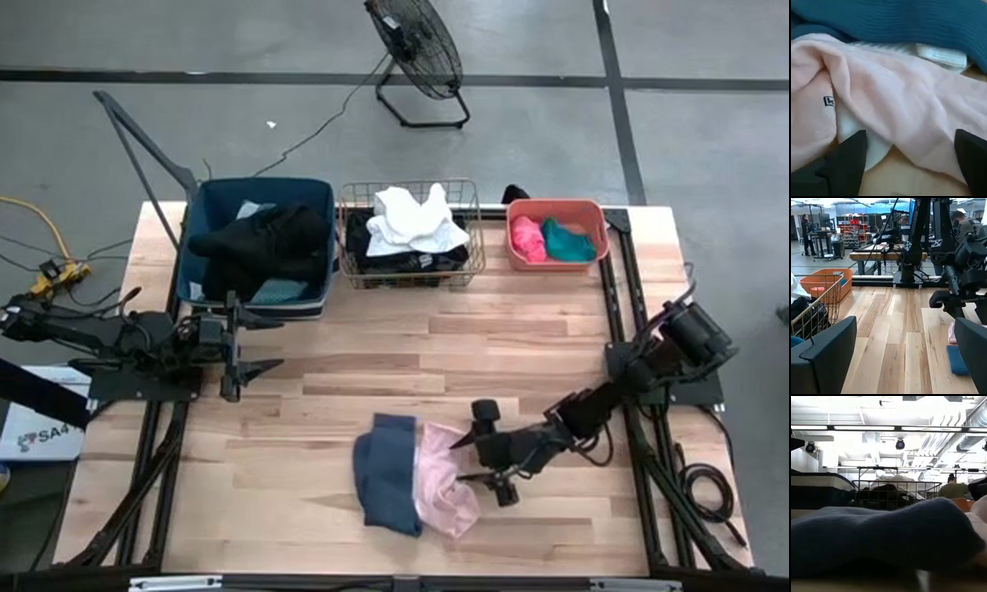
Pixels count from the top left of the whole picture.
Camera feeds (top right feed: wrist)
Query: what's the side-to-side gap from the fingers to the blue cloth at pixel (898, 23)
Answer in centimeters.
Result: 0.8 cm left
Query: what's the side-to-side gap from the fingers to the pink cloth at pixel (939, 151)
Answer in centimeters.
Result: 1.5 cm right
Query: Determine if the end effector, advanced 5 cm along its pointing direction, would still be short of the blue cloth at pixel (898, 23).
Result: yes
